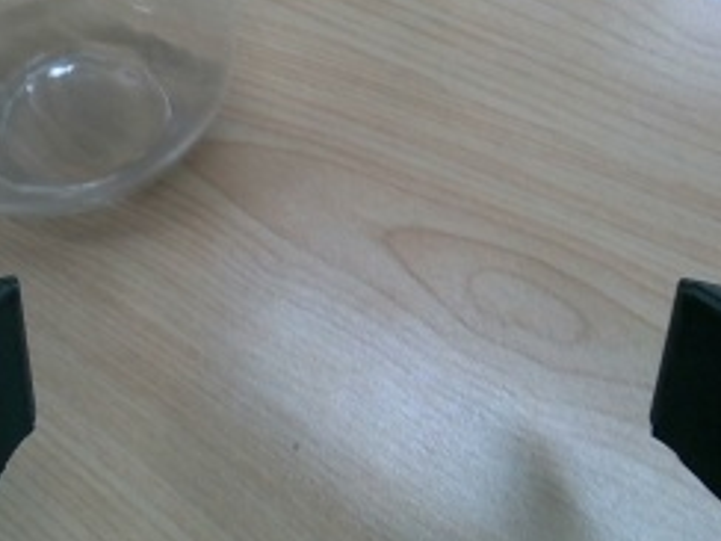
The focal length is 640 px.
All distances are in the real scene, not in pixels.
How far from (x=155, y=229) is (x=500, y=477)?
87 millimetres

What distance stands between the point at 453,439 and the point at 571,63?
10.4 centimetres

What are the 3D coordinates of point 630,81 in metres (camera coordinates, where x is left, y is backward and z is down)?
(-0.067, -0.168, -0.047)

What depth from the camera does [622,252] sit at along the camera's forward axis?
14.4cm

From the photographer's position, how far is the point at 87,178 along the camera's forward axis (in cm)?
13.9

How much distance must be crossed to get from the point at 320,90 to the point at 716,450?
0.380ft

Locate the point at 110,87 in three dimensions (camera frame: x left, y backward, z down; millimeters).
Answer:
(63, -156, -47)

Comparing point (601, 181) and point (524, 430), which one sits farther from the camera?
point (601, 181)

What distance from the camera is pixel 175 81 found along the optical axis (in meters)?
0.16

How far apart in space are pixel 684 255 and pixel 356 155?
0.241 ft

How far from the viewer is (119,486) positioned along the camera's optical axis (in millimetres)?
112

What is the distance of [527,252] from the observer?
0.466 ft

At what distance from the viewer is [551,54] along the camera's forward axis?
0.17 m

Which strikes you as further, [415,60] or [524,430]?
[415,60]

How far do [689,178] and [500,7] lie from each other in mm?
67

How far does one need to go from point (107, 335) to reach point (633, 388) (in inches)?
4.07

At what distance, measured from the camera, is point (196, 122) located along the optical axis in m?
0.15

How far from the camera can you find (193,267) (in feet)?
0.44

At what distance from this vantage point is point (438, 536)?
0.371 feet

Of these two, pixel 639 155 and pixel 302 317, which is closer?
pixel 302 317

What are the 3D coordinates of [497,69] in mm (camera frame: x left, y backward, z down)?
(-34, -168, -51)
